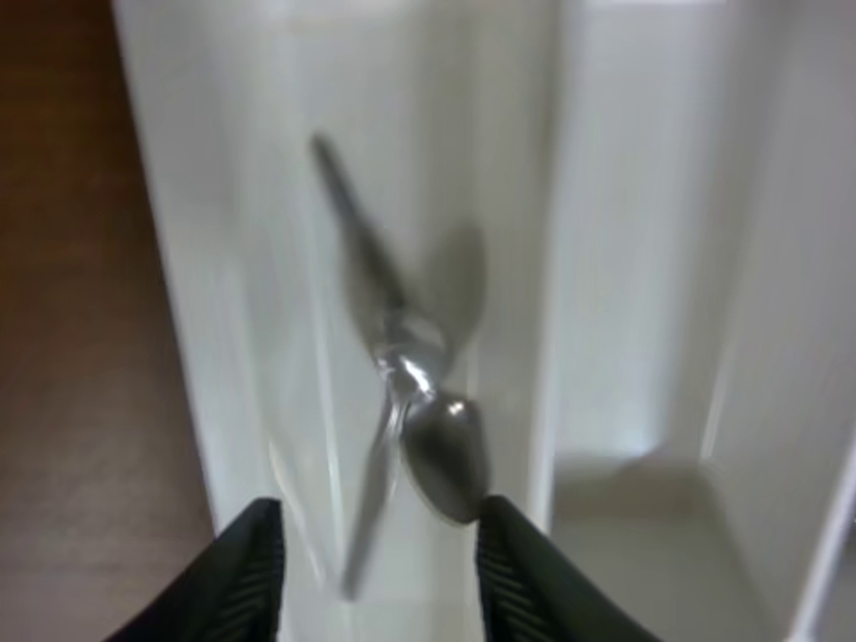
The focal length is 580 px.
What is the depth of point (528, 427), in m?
0.21
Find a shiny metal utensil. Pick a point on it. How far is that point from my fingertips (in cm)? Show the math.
Where the fingertips would meet: pixel (379, 526), depth ≈ 9.5 cm
Shiny metal utensil: pixel (444, 444), depth ≈ 20.9 cm
Forward = object depth - fingertip depth = 20.9 - 9.5 = 11.4 cm
Right of the fingertips ≈ 2.3 cm
Down from the fingertips ≈ 1.1 cm
Distance = √(forward² + right² + down²) = √(11.4² + 2.3² + 1.1²) = 11.7 cm
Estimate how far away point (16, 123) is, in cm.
17.6
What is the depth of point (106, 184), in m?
0.18
